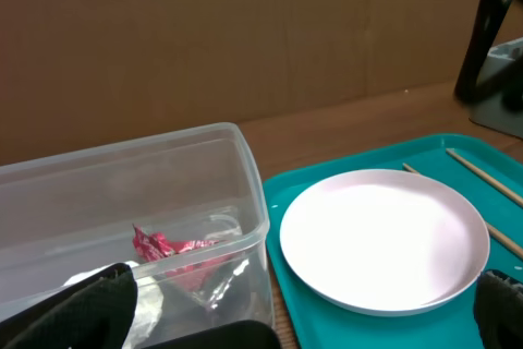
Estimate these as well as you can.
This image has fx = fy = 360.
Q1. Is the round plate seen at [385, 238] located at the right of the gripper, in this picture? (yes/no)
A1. Yes

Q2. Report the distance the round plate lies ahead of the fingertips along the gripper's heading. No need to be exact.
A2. 20 cm

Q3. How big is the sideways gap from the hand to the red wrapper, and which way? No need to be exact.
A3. 15 cm to the left

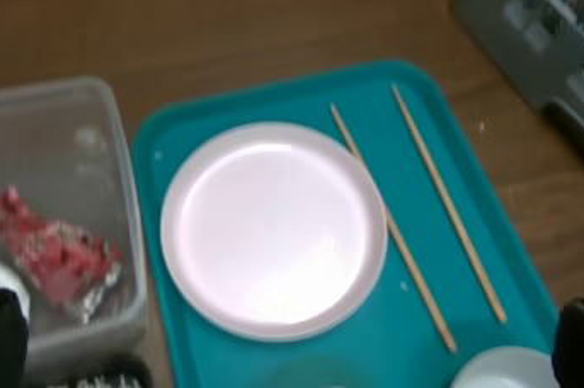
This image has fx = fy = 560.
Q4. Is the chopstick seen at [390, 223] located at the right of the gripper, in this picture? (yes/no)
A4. Yes

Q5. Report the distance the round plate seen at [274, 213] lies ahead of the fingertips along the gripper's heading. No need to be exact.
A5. 33 cm

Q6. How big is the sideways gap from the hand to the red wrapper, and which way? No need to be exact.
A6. 16 cm to the left

